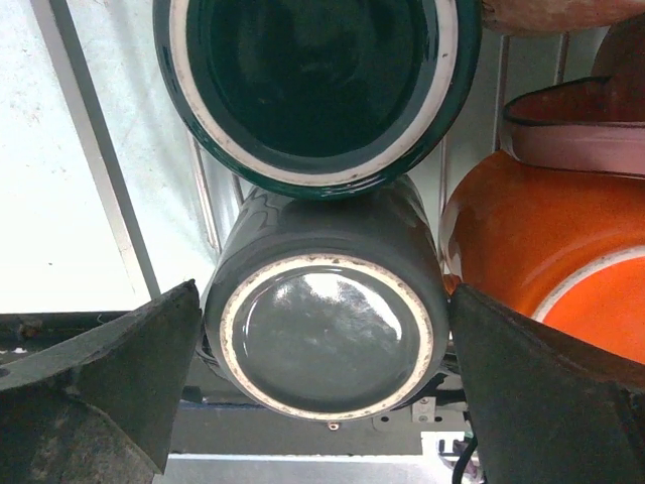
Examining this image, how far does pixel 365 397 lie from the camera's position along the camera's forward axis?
6.01 inches

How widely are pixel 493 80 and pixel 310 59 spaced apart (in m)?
0.151

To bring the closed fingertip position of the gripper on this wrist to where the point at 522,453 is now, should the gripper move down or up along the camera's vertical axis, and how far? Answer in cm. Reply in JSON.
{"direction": "down", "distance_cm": 2.9}

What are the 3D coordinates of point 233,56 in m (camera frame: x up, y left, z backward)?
(0.046, 0.022, -0.107)

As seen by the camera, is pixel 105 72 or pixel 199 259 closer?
pixel 105 72

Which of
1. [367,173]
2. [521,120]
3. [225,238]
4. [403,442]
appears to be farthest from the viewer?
[403,442]

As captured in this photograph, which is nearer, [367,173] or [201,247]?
[367,173]

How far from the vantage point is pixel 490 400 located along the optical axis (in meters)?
0.112

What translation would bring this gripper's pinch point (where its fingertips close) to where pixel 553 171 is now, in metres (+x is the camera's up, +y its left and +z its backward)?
(0.042, -0.082, -0.003)

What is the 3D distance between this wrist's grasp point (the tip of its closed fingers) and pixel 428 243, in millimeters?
40

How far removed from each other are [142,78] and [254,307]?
0.549 ft

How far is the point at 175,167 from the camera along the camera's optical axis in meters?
0.261

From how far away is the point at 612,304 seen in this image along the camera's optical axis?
0.430 ft

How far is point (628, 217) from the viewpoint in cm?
12.4

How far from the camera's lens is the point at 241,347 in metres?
0.145

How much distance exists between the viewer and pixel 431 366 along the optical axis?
146mm

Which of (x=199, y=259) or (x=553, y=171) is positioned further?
(x=199, y=259)

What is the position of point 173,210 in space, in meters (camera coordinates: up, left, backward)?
(0.020, 0.094, -0.275)

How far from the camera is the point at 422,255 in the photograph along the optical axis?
13.8cm

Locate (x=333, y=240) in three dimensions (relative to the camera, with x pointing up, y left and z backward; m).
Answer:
(0.000, -0.003, -0.128)

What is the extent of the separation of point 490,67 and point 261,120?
6.14 inches

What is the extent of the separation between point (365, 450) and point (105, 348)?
1.045ft

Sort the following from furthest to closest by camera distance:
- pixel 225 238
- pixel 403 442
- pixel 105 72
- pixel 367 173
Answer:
pixel 403 442 > pixel 225 238 > pixel 105 72 > pixel 367 173

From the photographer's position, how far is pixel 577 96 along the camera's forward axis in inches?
6.51

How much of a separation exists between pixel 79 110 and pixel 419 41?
118mm

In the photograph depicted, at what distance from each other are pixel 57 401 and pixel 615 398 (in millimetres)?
87

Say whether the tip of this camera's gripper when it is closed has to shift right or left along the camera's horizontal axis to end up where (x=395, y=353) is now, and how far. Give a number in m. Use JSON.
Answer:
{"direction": "right", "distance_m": 0.024}
